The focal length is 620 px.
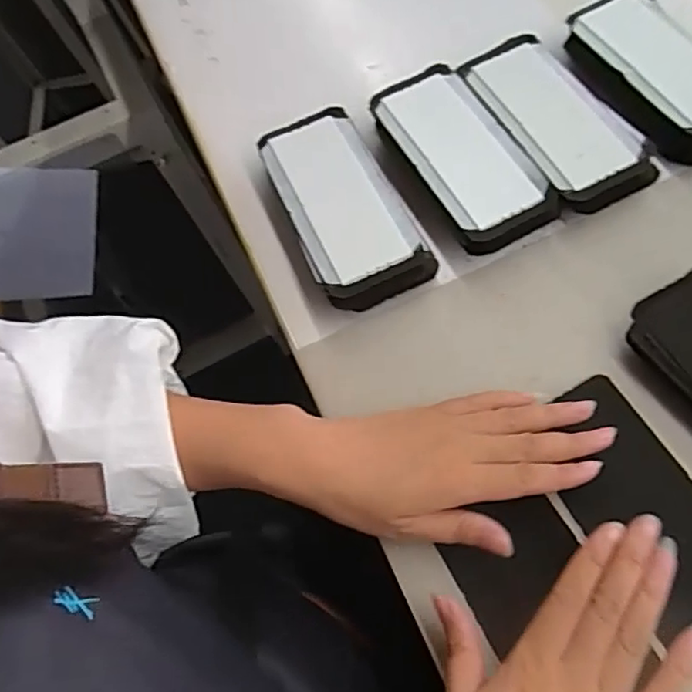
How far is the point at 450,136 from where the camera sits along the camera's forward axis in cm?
46.1

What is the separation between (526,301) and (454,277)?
5.4 cm

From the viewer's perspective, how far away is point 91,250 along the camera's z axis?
0.813 metres

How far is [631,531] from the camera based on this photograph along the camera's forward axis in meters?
0.301

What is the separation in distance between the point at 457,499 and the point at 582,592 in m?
0.080

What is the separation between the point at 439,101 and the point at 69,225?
500 mm

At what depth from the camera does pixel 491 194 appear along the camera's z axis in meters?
0.422

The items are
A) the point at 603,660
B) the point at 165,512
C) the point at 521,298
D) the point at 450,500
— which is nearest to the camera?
the point at 603,660

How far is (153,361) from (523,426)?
0.706 feet

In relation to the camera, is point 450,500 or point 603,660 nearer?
point 603,660

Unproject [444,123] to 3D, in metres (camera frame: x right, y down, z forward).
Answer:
(0.078, -0.168, 0.469)

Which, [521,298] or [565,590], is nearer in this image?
[565,590]

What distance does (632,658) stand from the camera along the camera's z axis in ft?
0.902

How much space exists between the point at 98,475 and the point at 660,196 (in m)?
0.403

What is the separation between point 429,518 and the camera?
13.05 inches

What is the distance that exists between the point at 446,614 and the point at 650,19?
0.477 meters

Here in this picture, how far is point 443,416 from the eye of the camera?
0.362 m

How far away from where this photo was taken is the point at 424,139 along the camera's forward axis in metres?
0.467

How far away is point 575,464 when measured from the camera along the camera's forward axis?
1.108ft

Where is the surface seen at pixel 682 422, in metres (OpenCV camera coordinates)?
(0.205, 0.047, 0.348)

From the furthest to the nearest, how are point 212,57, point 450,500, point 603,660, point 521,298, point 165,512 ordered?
point 212,57
point 521,298
point 165,512
point 450,500
point 603,660

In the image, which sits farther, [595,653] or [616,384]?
[616,384]

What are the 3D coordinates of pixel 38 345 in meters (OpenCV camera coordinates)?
(-0.170, 0.001, 0.380)
